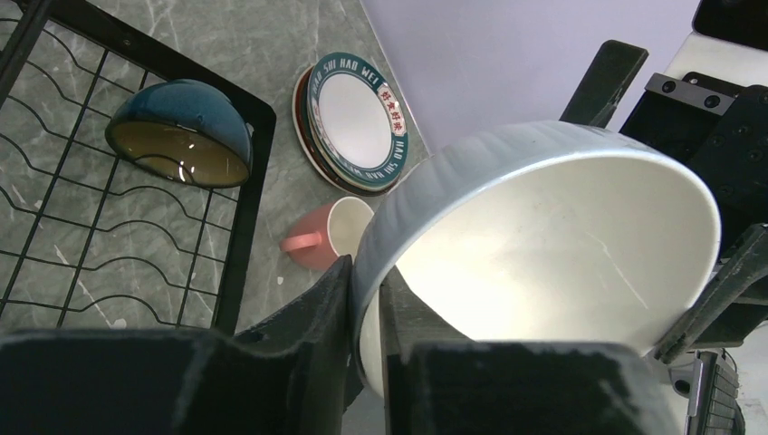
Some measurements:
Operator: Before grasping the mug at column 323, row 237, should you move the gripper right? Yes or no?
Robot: No
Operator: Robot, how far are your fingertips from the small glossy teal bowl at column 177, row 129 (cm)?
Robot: I estimate 24.2 cm.
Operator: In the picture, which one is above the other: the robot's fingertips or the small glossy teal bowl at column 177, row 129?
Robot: The small glossy teal bowl at column 177, row 129 appears above the robot's fingertips in the picture.
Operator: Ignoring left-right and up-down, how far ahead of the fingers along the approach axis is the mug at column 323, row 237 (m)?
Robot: The mug at column 323, row 237 is 0.174 m ahead.
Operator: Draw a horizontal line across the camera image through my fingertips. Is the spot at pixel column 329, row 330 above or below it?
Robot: The spot at pixel column 329, row 330 appears below the fingertips in the camera image.
